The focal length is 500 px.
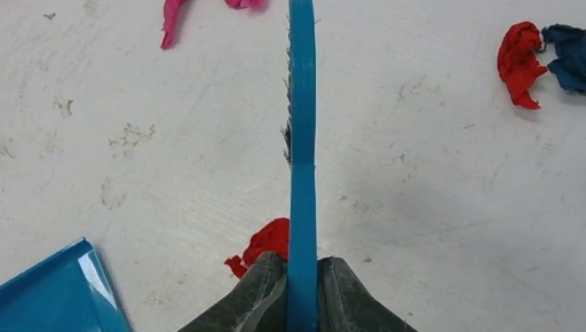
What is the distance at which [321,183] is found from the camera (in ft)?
1.128

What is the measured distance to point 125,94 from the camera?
0.404 meters

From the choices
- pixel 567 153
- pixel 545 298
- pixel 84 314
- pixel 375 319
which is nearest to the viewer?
pixel 375 319

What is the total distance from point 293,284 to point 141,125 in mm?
298

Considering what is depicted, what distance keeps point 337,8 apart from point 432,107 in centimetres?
11.2

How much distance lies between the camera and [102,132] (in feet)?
1.296

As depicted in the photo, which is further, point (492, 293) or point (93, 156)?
point (93, 156)

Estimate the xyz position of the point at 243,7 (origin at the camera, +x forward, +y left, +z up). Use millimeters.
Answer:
(409, 39, 126)

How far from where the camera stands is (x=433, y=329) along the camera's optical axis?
294 mm

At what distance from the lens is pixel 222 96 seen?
0.385 meters

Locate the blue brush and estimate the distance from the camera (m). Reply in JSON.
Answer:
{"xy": [301, 126], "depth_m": 0.144}

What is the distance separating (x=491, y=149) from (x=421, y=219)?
6.7 centimetres

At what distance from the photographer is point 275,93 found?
1.238ft

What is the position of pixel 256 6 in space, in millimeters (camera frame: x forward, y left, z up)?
(408, 28, 126)

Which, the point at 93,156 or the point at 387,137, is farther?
the point at 93,156

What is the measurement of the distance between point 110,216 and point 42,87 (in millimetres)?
138

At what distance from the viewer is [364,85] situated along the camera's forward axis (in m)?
0.365

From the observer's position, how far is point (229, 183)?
1.174 feet
